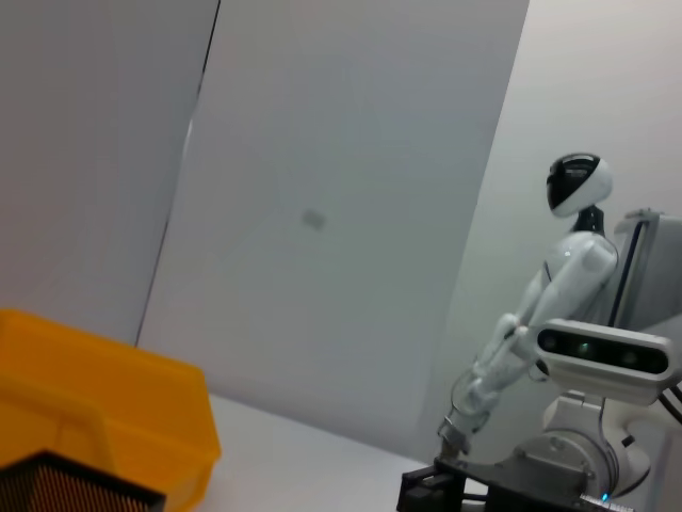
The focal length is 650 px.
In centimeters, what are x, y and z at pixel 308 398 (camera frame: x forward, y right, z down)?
(88.6, -3.5, 18.9)

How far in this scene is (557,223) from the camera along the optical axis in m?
2.69

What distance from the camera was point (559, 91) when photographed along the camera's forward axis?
2707mm

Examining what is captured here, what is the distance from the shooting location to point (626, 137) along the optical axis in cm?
269.5

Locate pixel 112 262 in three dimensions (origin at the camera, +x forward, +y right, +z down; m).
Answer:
(0.798, -0.271, 0.004)

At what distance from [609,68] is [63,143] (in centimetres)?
257.5

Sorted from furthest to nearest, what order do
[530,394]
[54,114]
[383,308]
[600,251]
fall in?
[530,394] → [600,251] → [383,308] → [54,114]

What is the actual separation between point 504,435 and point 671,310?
1.04m

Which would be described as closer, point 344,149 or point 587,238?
point 344,149

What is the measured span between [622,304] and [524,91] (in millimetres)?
1125

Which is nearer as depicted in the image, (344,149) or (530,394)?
(344,149)

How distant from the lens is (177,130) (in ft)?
2.86

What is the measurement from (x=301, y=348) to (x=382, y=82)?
374 mm

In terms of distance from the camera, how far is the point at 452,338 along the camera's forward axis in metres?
2.72

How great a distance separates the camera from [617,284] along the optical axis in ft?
6.55

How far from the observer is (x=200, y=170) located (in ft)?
2.95

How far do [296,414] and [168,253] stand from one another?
0.933 ft

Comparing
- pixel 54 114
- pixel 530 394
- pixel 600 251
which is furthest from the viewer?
pixel 530 394

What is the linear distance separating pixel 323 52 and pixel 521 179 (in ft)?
6.52

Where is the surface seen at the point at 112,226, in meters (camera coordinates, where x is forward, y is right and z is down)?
(0.775, -0.263, -0.039)

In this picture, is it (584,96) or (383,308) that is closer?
(383,308)

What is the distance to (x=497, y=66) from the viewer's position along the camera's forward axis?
2.781 ft

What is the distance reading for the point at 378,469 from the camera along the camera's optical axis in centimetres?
75.1
